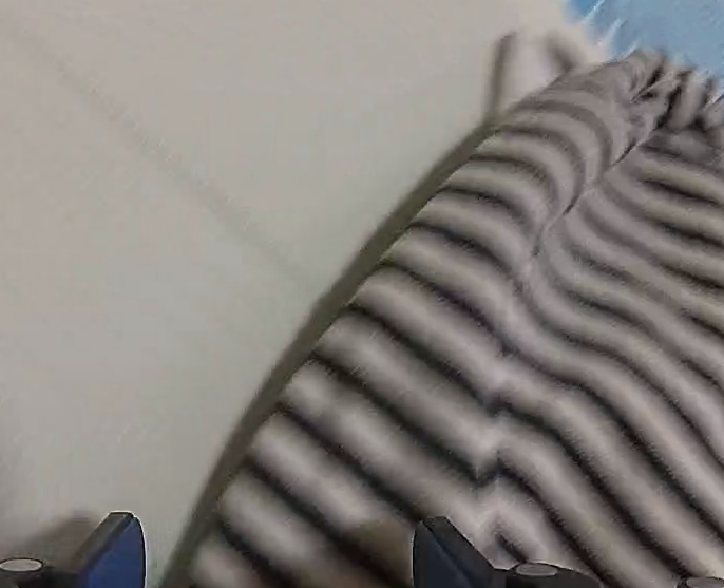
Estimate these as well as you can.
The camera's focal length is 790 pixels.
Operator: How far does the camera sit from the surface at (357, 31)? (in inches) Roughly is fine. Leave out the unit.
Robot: 9
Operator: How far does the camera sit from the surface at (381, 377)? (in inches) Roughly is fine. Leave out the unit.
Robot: 7
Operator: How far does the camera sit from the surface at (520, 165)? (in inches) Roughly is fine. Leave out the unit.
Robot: 8
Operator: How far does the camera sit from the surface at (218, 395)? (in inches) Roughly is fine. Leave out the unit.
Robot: 8
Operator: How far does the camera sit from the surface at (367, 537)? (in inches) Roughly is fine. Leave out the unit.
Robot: 6
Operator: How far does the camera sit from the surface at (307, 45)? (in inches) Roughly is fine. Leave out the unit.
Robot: 9
